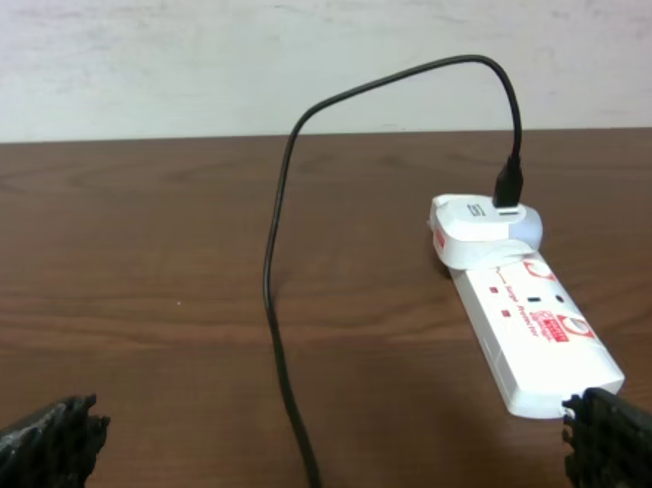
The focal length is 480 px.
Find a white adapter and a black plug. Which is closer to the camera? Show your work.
White adapter: pixel (549, 357), depth ≈ 25.9 cm
Black plug: pixel (509, 185), depth ≈ 32.0 cm
Comparison: 25.9 < 32.0
Answer: white adapter
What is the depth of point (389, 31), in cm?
52.1
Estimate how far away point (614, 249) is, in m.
0.38
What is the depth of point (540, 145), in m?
0.54
